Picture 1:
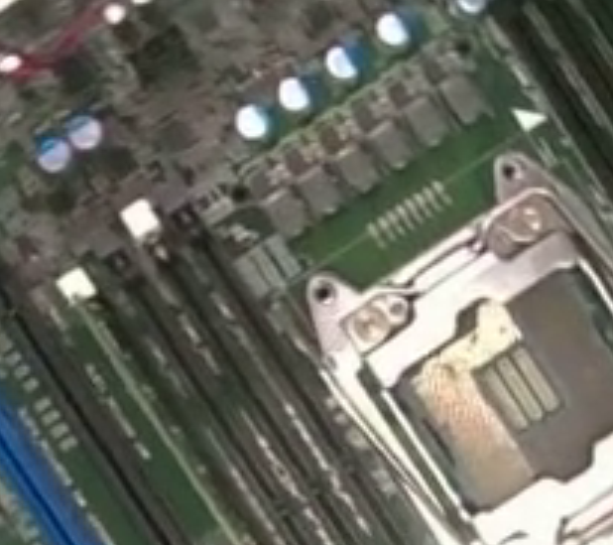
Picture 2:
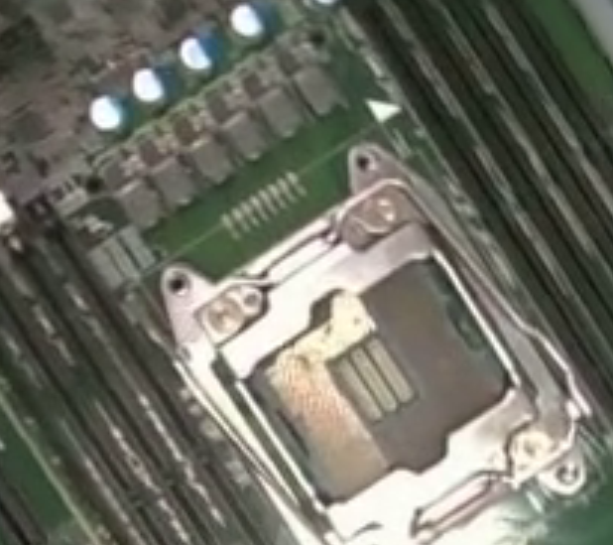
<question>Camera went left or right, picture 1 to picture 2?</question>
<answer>right</answer>
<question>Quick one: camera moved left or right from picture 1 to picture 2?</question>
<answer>right</answer>
